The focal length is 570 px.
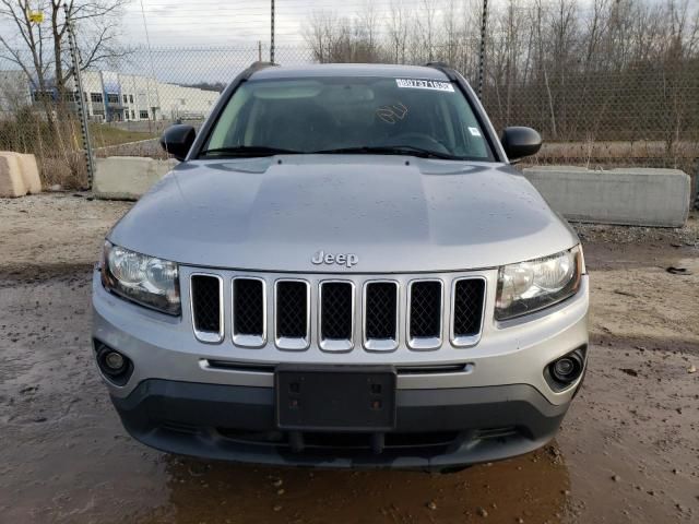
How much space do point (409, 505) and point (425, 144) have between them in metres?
1.84

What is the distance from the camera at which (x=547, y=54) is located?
10992mm

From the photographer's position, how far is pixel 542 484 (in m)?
2.44

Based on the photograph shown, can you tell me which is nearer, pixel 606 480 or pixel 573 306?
pixel 573 306

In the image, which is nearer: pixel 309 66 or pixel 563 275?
pixel 563 275

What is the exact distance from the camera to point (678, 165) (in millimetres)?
8867

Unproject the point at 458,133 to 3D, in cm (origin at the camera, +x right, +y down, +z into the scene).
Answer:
(61, -73, 322)

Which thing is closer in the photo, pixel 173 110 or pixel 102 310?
pixel 102 310

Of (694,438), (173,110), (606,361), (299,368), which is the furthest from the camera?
(173,110)

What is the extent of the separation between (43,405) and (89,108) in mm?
9397

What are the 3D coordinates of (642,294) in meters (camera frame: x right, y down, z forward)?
(2.55, 0.28, 4.95)

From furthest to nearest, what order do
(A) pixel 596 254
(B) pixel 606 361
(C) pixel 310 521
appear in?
(A) pixel 596 254 → (B) pixel 606 361 → (C) pixel 310 521

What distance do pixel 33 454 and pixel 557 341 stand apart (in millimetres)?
2361

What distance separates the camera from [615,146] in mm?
9375

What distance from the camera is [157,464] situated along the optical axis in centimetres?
257

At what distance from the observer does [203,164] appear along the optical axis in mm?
2889

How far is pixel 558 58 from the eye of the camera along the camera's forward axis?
10742mm

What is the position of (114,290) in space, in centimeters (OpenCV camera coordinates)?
(-88, 11, 212)

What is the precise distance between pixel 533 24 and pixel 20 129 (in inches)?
414

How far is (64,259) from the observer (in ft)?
19.9

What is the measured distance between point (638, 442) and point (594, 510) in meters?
0.64

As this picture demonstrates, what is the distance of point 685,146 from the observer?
904cm

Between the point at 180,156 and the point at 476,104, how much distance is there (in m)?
1.83
